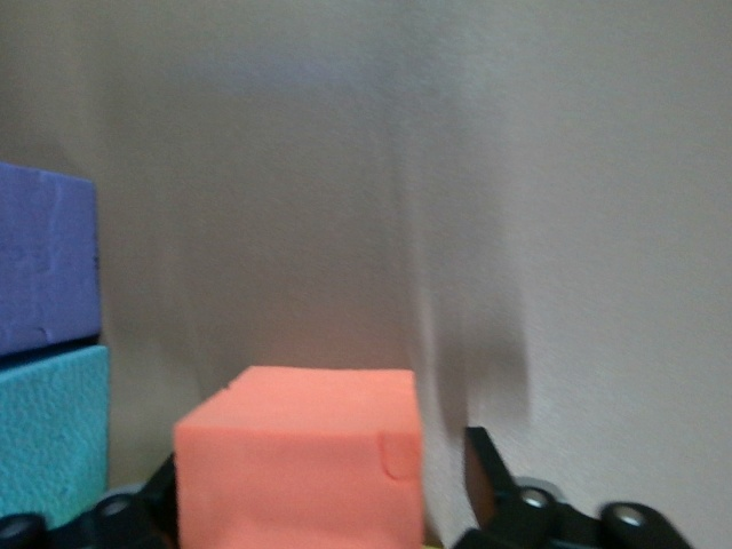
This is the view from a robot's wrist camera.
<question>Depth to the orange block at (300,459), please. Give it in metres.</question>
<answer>~0.104 metres.</answer>
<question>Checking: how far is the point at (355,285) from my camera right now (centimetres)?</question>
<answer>~16.2 centimetres.</answer>
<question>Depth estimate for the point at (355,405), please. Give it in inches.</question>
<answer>~4.9 inches.</answer>
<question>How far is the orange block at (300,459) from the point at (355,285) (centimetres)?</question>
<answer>~7.1 centimetres.</answer>
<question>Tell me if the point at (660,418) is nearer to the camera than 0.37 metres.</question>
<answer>Yes.</answer>
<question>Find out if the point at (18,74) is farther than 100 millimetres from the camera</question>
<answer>Yes.</answer>
